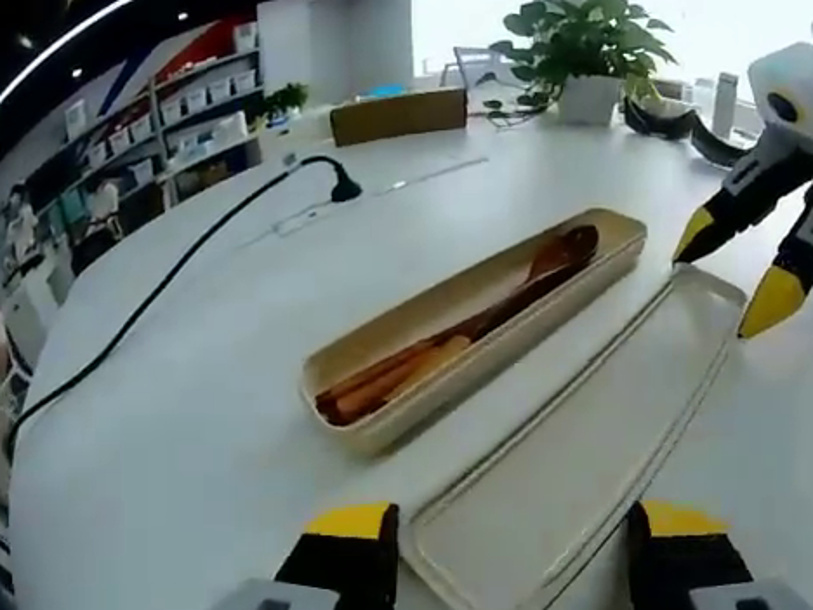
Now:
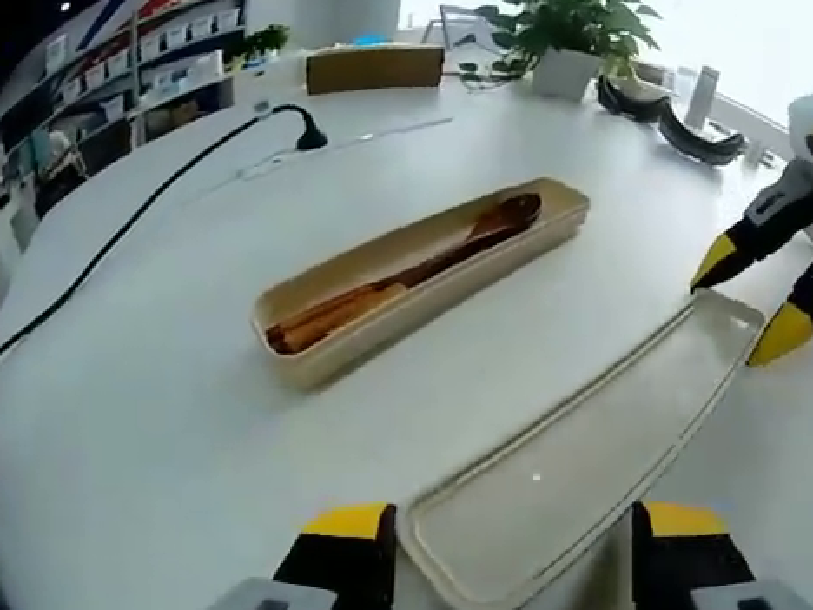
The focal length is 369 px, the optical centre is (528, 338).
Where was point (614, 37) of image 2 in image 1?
[629, 56]
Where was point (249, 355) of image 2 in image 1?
[298, 424]
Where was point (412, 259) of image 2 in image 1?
[469, 308]
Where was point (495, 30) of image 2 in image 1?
[514, 64]
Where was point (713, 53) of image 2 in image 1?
[722, 57]
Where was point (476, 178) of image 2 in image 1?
[522, 215]
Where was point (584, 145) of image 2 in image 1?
[620, 169]
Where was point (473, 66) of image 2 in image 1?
[498, 104]
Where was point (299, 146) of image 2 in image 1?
[333, 198]
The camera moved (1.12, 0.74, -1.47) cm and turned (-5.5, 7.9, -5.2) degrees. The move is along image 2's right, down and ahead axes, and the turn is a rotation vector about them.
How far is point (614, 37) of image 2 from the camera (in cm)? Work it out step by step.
Same point in image 1: (629, 56)
Lens distortion: too large to triangulate
Depth by eye: about 62.7 cm
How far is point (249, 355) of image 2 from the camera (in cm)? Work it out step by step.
Same point in image 1: (298, 424)
Lens distortion: too large to triangulate
Depth by eye: about 14.7 cm
